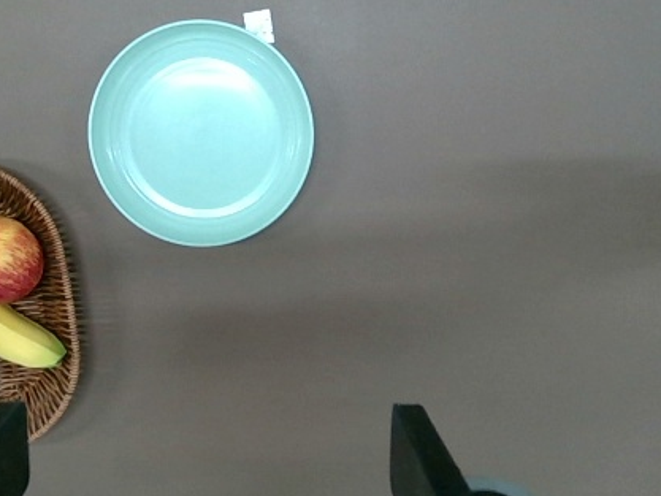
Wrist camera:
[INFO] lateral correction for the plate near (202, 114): left
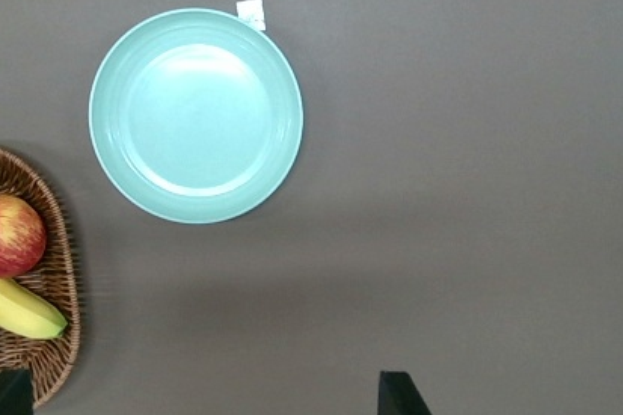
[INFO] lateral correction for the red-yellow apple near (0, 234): left
